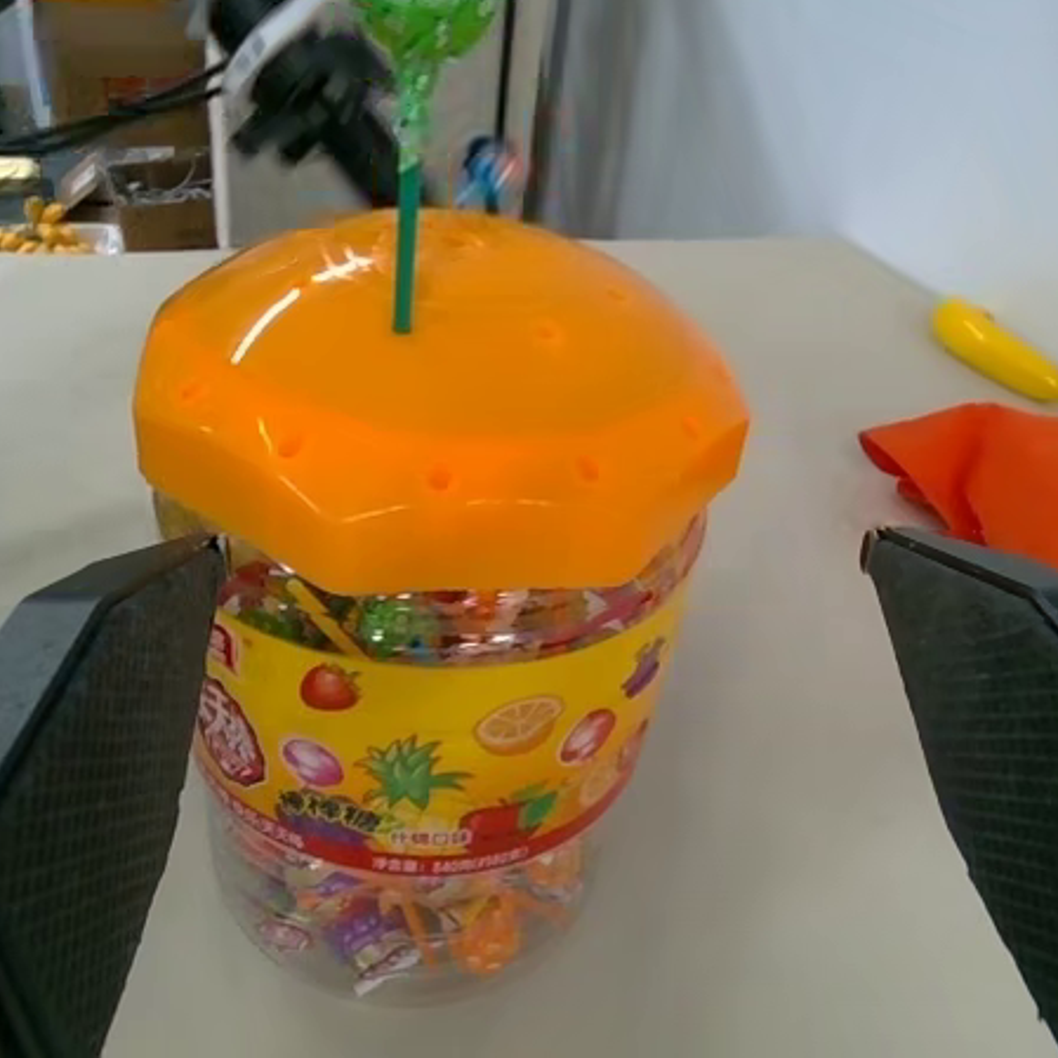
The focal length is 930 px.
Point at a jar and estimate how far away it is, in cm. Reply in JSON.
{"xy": [425, 722], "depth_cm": 19.9}
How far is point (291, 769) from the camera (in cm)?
21.7
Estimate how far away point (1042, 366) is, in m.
0.672
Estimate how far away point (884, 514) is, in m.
0.525
